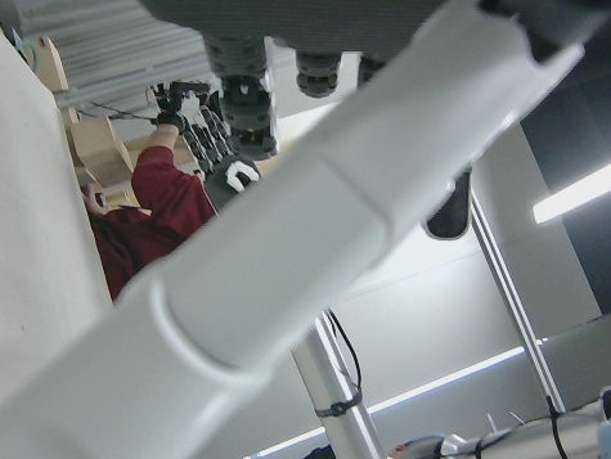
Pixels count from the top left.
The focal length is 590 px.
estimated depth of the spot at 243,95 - 6.8 in
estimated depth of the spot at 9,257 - 31.1 in
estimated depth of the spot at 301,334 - 3.1 in
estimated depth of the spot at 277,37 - 4.0 in
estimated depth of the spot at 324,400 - 31.9 in
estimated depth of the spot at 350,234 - 2.9 in
